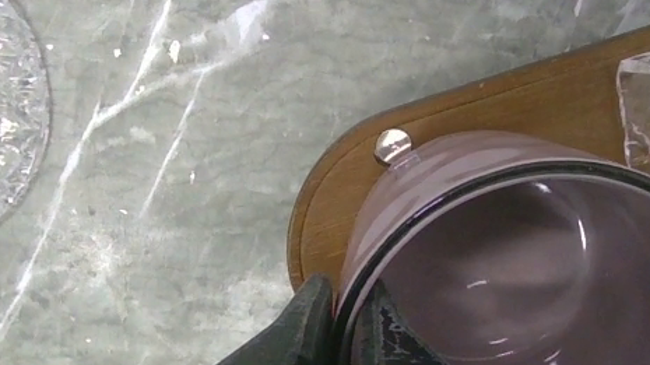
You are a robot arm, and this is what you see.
Measured along the approach axis, the fingertips are short of the mauve cup near (561, 274) by 1.1 inches.
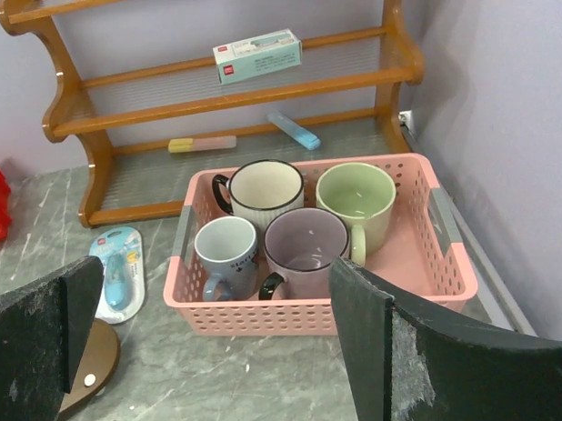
Measured along the approach axis, the fingertips are short of the pink basket near (421, 261) by 7.0 inches.
